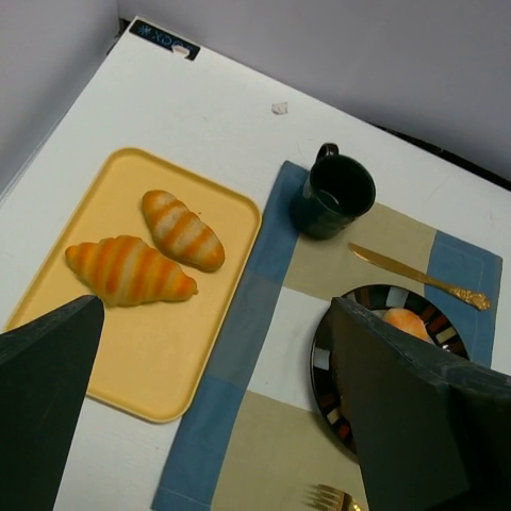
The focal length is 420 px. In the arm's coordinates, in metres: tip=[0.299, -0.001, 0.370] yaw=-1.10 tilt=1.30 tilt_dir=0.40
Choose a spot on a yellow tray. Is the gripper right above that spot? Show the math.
Yellow tray: at (155, 345)
Spot straight below the gripper: (149, 394)
Offset right in the image ≈ 0.004 m
Offset up in the image ≈ 0.055 m
Image right, in the arm's axes = (cos(yaw), sin(yaw)) = (cos(-1.10), sin(-1.10)) = (0.454, -0.891)
Image up, in the arm's axes = (-sin(yaw), cos(yaw)) = (0.891, 0.454)
Move = offset right · image right + offset up · image up = 0.004 · (0.454, -0.891) + 0.055 · (0.891, 0.454) = (0.051, 0.021) m
Goal = tip + move = (0.299, -0.001) + (0.051, 0.021) = (0.350, 0.020) m
Distance to move = √(0.051² + 0.021²) = 0.055 m
Lined up (within 0.02 m)? 0.055 ≥ 0.02, so no
